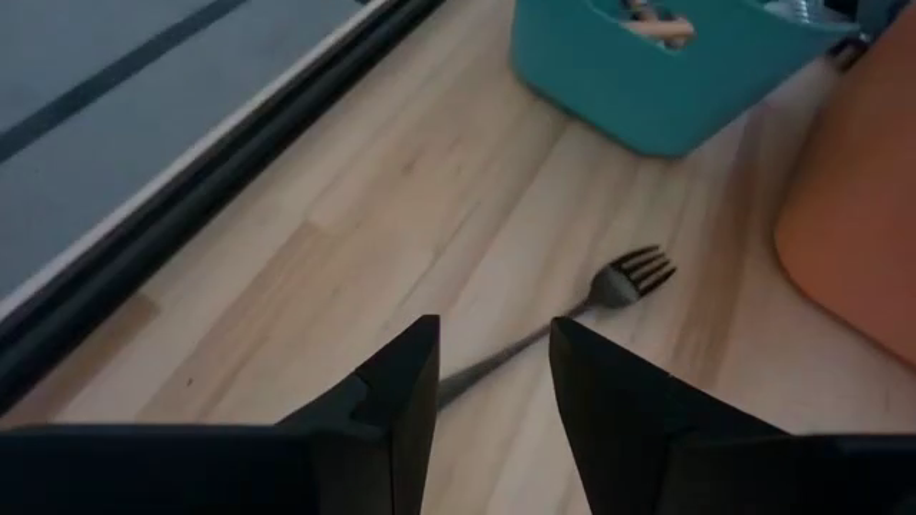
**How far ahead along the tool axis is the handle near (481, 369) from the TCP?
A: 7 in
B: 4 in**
B

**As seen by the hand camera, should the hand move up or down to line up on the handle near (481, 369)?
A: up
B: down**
B

